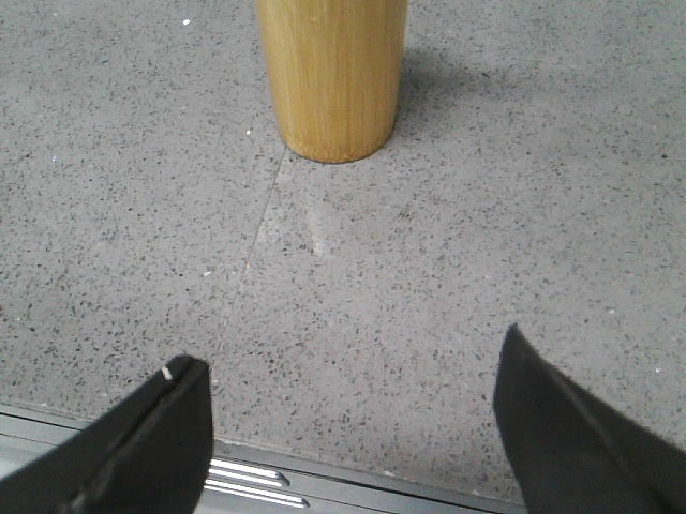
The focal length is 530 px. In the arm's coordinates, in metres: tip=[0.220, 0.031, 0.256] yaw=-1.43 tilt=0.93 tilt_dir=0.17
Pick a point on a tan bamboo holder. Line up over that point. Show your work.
Tan bamboo holder: at (332, 50)
Going straight down, the gripper lands at: (367, 492)
Error right in the image ≈ -0.009 m
Error up in the image ≈ 0.189 m
Image right, in the arm's axes = (cos(yaw), sin(yaw)) = (cos(-1.43), sin(-1.43)) = (0.140, -0.990)
Image up, in the arm's axes = (-sin(yaw), cos(yaw)) = (0.990, 0.140)
Move = error right × image right + error up × image up = -0.009 × (0.140, -0.990) + 0.189 × (0.990, 0.140) = (0.186, 0.035) m
Goal = tip + move = (0.220, 0.031) + (0.186, 0.035) = (0.406, 0.066) m
Distance to move = √(0.186² + 0.035²) = 0.189 m
Lined up already (within 0.02 m)? 0.189 ≥ 0.02, so no
